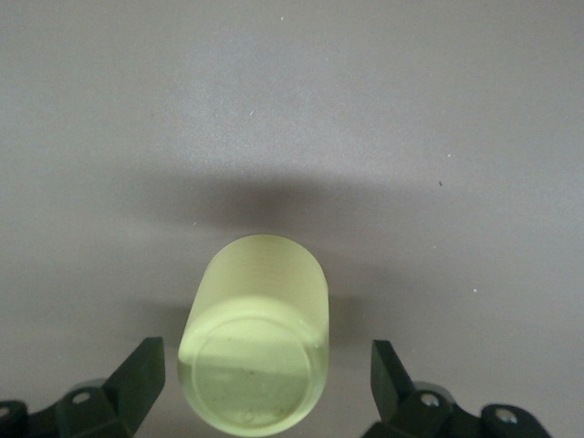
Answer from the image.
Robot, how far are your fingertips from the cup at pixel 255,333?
4.3 cm
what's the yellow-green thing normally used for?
holding drinks
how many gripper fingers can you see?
two
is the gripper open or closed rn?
open
